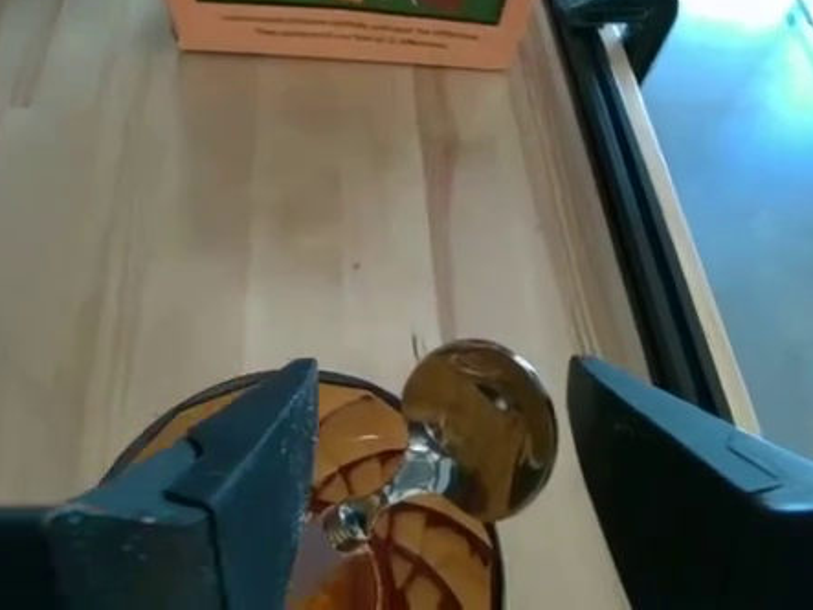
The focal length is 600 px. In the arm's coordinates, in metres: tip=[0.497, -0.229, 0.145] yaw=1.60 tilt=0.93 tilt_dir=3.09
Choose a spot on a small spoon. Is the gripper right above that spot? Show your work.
Small spoon: at (474, 421)
Spot straight below the gripper: (447, 385)
Offset right in the image ≈ 0.005 m
Offset up in the image ≈ -0.006 m
Image right, in the arm's axes = (cos(yaw), sin(yaw)) = (cos(1.60), sin(1.60)) = (-0.029, 1.000)
Image up, in the arm's axes = (-sin(yaw), cos(yaw)) = (-1.000, -0.029)
Move = offset right * image right + offset up * image up = 0.005 * (-0.029, 1.000) + (-0.006) * (-1.000, -0.029) = (0.006, 0.005) m
Goal = tip + move = (0.497, -0.229) + (0.006, 0.005) = (0.503, -0.224) m
Distance to move = sqrt(0.006^2 + 0.005^2) = 0.008 m
Lined up (within 0.02 m)? 0.008 < 0.02, so yes
